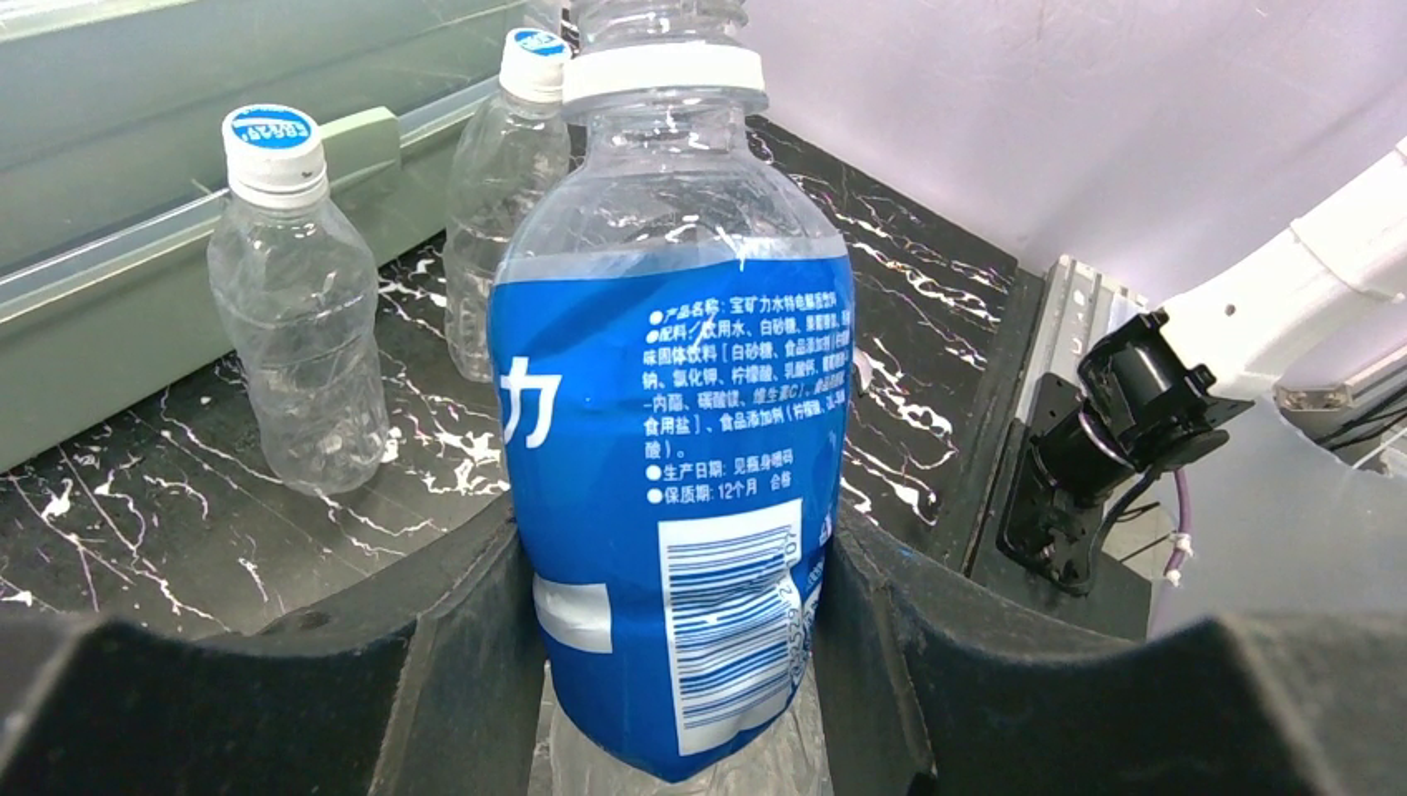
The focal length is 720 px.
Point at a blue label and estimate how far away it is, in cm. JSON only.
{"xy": [676, 372], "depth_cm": 8.9}
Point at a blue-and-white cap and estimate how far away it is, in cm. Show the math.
Pixel: (276, 158)
Opposite edges: (267, 104), (282, 208)
Size in pixels = sqrt((282 - 267)^2 + (208 - 104)^2) = 105 px
Physical size ≈ 3.6 cm
Depth = focal length * physical size / size in pixels = 720 * 3.6 / 105 = 24.7 cm
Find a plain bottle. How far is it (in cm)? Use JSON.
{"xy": [291, 256], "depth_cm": 26.4}
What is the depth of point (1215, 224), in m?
0.652
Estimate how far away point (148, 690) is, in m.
0.041
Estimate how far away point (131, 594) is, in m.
0.336
